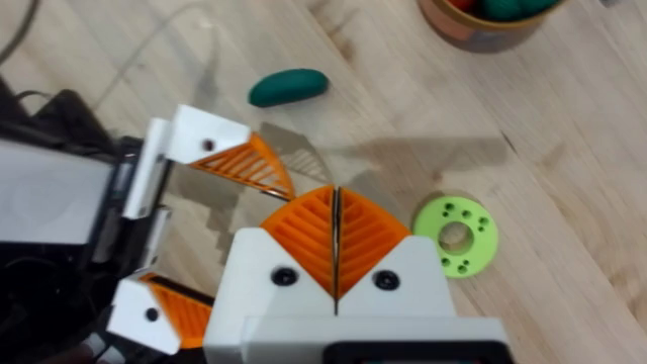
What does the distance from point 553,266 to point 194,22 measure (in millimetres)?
495

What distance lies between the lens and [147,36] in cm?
42.9

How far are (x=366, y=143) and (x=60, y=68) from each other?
379mm

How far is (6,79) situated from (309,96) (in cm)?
38.1

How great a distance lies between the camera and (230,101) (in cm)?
42.8

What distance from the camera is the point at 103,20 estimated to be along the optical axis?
1.419 feet

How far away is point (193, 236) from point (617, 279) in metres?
0.496

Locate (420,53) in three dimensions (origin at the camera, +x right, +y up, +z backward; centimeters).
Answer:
(9.9, 13.3, -39.8)

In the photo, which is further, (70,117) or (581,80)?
(70,117)

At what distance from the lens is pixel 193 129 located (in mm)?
243

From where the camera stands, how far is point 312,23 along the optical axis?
40.5cm

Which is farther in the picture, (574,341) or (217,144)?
(574,341)

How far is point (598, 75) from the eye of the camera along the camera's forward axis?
0.387 meters

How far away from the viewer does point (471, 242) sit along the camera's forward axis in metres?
0.418

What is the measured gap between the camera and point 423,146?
417 millimetres

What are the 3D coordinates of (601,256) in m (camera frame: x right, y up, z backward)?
(0.307, -0.089, -0.414)

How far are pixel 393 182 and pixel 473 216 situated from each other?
0.095 m

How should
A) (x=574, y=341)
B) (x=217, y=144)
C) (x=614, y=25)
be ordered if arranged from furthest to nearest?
(x=574, y=341), (x=614, y=25), (x=217, y=144)

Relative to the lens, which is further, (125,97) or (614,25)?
(125,97)

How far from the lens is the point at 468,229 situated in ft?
1.379

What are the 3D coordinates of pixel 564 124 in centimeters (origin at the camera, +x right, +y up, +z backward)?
(25.4, 5.6, -39.7)

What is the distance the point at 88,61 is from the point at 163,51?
3.76 inches

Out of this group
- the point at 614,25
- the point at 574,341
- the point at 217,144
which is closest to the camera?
the point at 217,144
